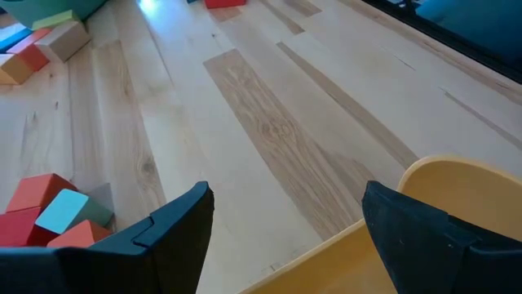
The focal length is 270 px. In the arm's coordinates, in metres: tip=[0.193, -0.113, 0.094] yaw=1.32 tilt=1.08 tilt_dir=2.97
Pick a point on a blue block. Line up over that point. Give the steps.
Blue block: at (73, 208)
Where the gripper would land: (299, 265)
Error right in the image: about -0.160 m
Error up in the image: about 0.036 m
Image right, in the arm's axes = (cos(yaw), sin(yaw)) = (cos(1.32), sin(1.32)) = (0.248, 0.969)
Image up, in the arm's axes = (-sin(yaw), cos(yaw)) = (-0.969, 0.248)
Move = error right * image right + error up * image up = -0.160 * (0.248, 0.969) + 0.036 * (-0.969, 0.248) = (-0.075, -0.146) m
Goal = tip + move = (0.193, -0.113) + (-0.075, -0.146) = (0.118, -0.259) m
Distance to move = sqrt((-0.075)^2 + (-0.146)^2) = 0.164 m
Lined up already (within 0.02 m)? 0.164 >= 0.02, so no
